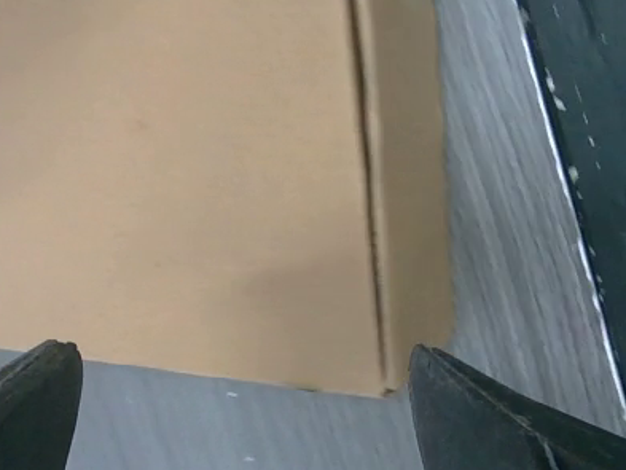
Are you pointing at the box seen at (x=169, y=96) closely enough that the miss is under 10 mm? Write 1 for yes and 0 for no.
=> 0
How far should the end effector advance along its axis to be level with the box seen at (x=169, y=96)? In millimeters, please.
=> About 106 mm
